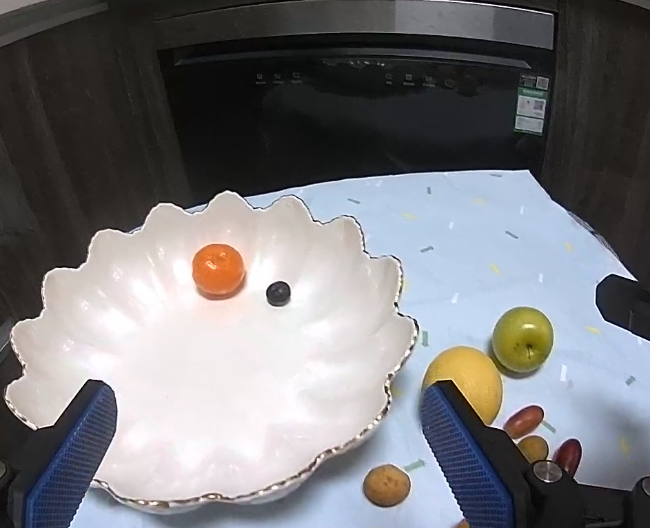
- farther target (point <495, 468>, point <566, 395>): Point <566, 395>.
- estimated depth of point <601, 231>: 58.2 centimeters.
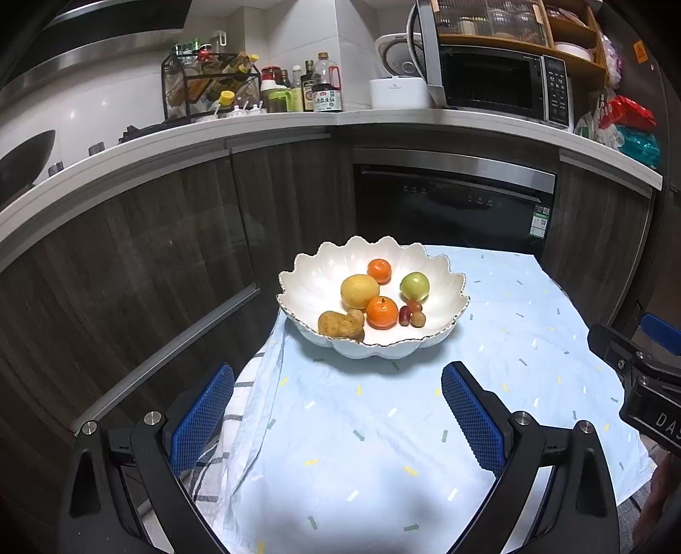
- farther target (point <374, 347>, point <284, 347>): Point <284, 347>.
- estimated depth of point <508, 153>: 46.9 centimeters.
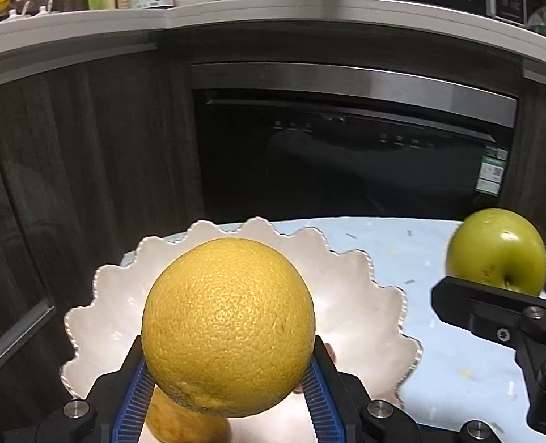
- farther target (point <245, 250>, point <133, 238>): Point <133, 238>.
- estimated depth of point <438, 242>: 47.0 centimeters.
